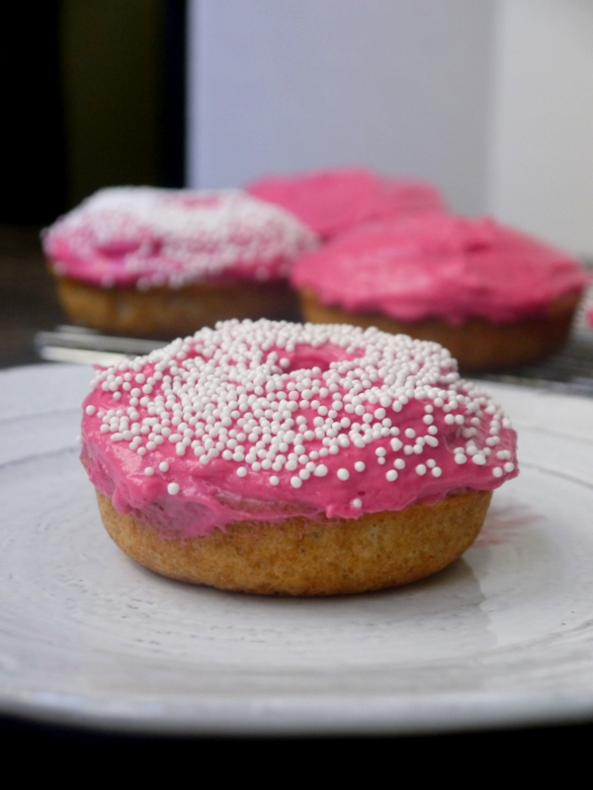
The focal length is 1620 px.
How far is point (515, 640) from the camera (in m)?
0.28
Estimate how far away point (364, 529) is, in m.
0.30
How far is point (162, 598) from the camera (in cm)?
30.4
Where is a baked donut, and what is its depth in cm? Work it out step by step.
Location: (295, 456)
Edges: (84, 453), (514, 462)
Size in pixels = √((514 - 84)² + (462 - 453)²) = 430 px
Physical size ≈ 8.1 cm
Distance = focal length × physical size / size in pixels = 1620 × 8.1 / 430 = 30.5 cm
